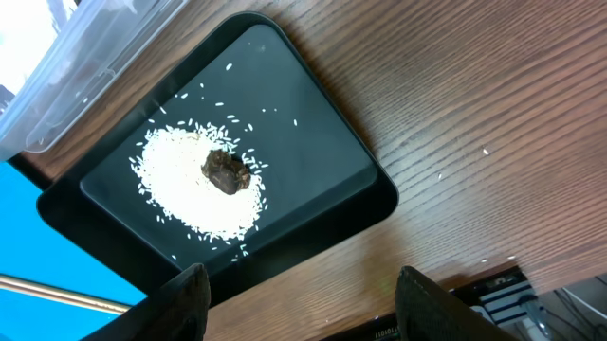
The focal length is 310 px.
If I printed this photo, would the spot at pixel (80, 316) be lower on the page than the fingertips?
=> yes
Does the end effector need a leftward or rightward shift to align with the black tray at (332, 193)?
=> right
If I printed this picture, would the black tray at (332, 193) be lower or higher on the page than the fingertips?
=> higher
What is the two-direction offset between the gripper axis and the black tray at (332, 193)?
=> right by 2.8 centimeters, down by 6.9 centimeters
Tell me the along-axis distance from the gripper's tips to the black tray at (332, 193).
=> about 18.1 centimeters
